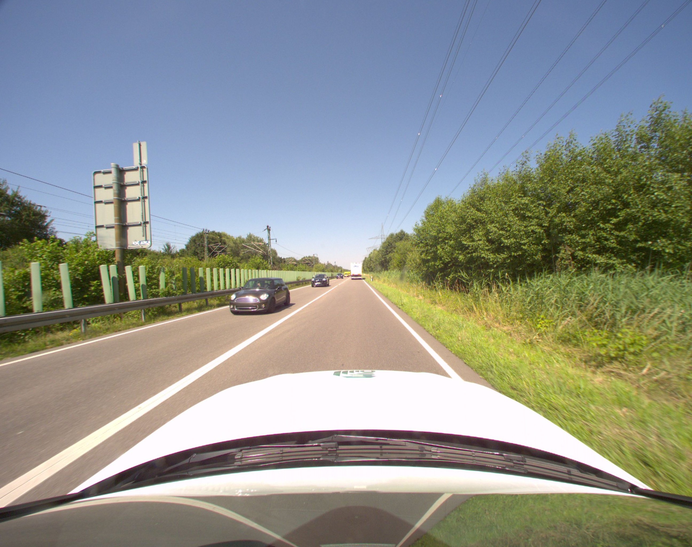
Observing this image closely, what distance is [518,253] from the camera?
9.36m

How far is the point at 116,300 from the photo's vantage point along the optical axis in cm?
831

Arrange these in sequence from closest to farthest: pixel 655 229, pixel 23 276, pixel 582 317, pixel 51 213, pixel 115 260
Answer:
1. pixel 582 317
2. pixel 655 229
3. pixel 23 276
4. pixel 115 260
5. pixel 51 213

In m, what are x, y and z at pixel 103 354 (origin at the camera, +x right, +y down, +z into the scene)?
(-4.97, 1.64, 5.21)

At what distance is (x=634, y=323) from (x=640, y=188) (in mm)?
6496

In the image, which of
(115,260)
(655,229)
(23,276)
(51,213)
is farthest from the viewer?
(51,213)

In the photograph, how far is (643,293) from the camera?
4.78 metres

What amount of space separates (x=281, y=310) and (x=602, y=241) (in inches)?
460

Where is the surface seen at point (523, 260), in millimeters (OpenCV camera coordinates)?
(7010, -447, 10495)

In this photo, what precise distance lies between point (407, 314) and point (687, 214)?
847 centimetres

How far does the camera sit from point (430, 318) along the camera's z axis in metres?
7.57

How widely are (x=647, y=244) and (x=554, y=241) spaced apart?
9.65 feet

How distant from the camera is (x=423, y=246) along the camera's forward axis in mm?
21850

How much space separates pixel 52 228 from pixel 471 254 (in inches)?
2067

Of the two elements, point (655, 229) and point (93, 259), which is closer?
point (655, 229)

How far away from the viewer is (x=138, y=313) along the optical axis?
966 centimetres

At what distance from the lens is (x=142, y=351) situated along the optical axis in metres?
5.34

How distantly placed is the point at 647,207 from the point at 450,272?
11.7 metres

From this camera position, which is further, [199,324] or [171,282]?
[171,282]

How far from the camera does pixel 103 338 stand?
21.5ft

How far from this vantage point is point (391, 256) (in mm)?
39965

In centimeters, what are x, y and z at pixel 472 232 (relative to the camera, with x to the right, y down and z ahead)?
(630, -203, 1342)

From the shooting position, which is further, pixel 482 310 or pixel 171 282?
pixel 171 282
